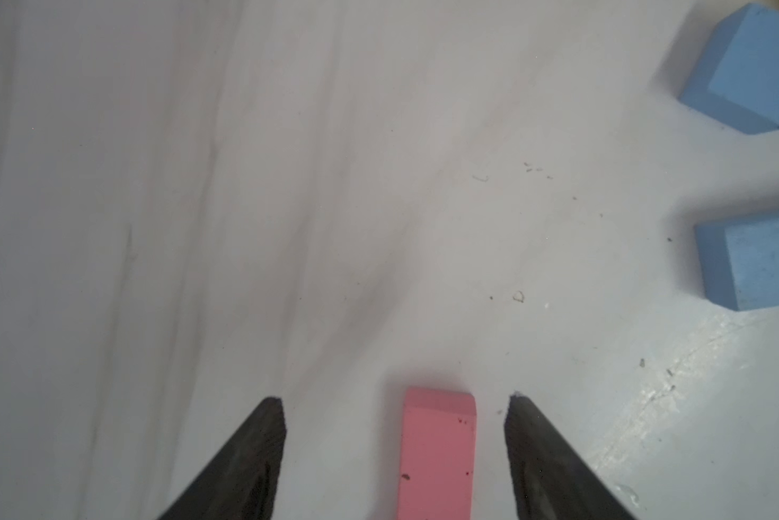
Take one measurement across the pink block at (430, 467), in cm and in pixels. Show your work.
True size ≈ 2.8 cm
Edges: (400, 465), (472, 470)
Size in pixels = sqrt((472 - 400)^2 + (470 - 465)^2) = 72 px
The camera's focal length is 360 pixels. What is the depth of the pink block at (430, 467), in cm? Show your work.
Depth = focal length * true size / size in pixels = 360 * 2.8 / 72 = 14.0 cm
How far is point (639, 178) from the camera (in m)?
0.137
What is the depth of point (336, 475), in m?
0.158
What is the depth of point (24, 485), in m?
0.181
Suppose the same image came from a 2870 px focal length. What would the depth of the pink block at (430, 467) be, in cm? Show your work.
Depth = focal length * true size / size in pixels = 2870 * 2.8 / 72 = 111.6 cm
